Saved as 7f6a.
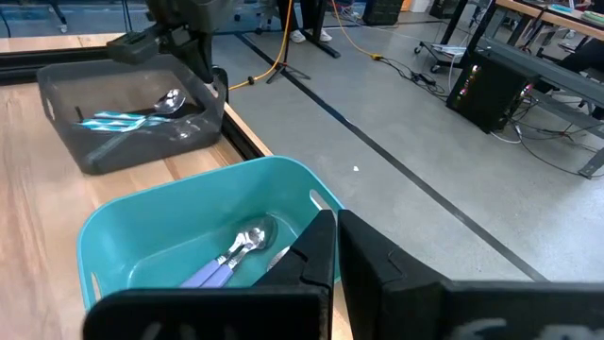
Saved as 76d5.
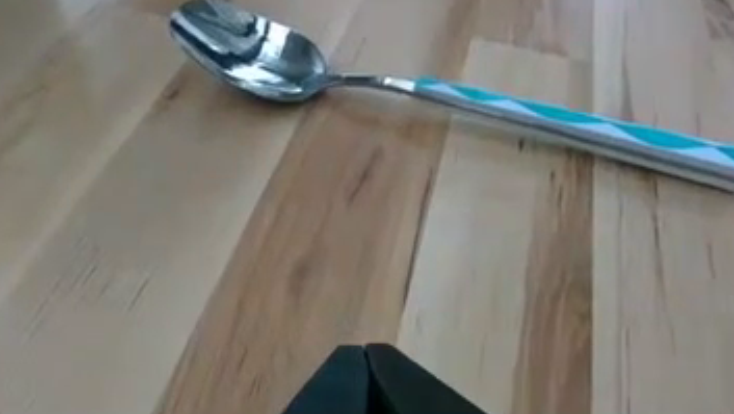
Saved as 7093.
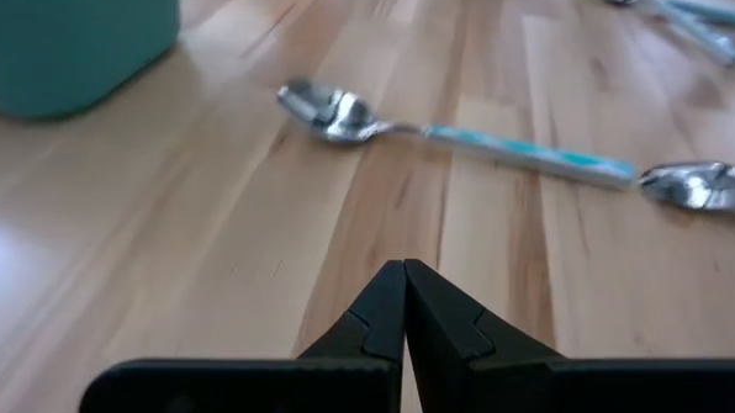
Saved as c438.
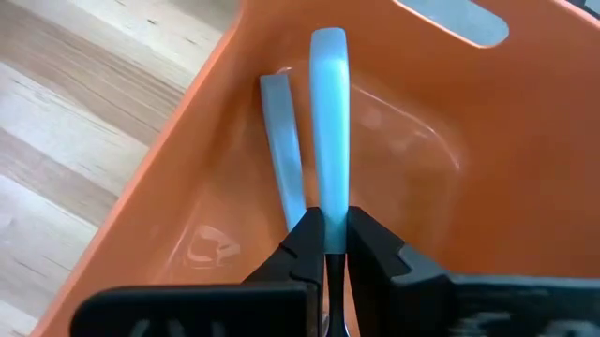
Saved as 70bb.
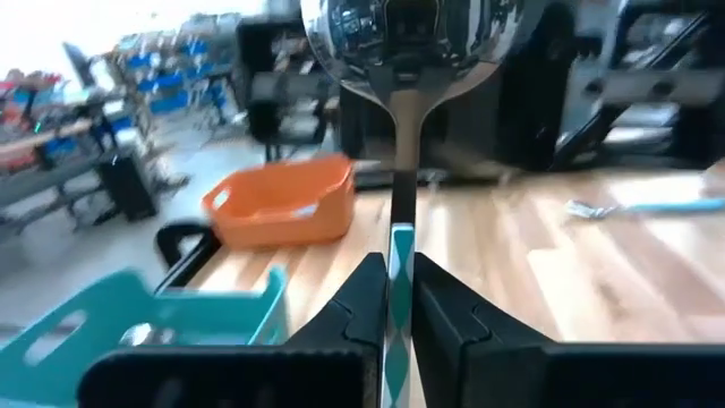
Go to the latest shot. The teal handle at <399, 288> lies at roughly 0.09 m from the camera.
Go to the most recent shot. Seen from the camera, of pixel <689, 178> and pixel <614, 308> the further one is pixel <689, 178>.
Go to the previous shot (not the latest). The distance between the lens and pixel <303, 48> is 0.15 m.
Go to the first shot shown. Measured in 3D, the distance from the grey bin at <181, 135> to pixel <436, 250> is 1.40 m.
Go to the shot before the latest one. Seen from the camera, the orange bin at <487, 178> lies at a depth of 0.14 m.
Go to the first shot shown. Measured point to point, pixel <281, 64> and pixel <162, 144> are 2.43 m apart.
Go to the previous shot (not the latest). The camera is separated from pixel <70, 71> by 0.15 m.
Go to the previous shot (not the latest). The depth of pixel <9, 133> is 0.14 m.
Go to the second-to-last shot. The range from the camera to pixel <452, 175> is 0.16 m.
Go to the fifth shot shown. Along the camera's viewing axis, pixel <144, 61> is 4.46 m out.
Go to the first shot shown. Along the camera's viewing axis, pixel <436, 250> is 1.48 m out.
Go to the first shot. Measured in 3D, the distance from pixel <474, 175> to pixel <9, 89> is 2.16 m.
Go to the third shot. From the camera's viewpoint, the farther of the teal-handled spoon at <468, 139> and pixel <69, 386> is the teal-handled spoon at <468, 139>.
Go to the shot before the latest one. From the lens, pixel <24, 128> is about 0.14 m away.
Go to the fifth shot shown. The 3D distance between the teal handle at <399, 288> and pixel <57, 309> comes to 0.35 m.
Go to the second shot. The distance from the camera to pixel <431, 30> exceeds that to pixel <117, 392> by 0.12 m.
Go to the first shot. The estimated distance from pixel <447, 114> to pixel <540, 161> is 0.75 m.
